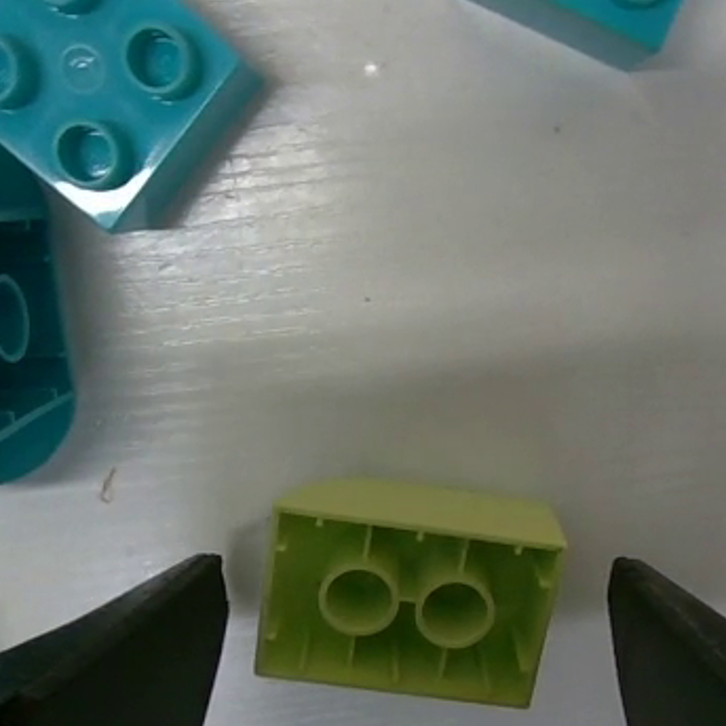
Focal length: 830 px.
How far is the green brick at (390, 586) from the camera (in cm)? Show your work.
Real size: about 4.6 cm
Endpoints: (269, 571), (551, 607)
Apparent size = sqrt((551 - 269)^2 + (607 - 571)^2) = 284 px
Distance = focal length * real size / apparent size = 830 * 4.6 / 284 = 13.4 cm
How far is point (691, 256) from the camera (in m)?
0.14
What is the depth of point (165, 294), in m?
0.14
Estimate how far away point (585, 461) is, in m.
0.15
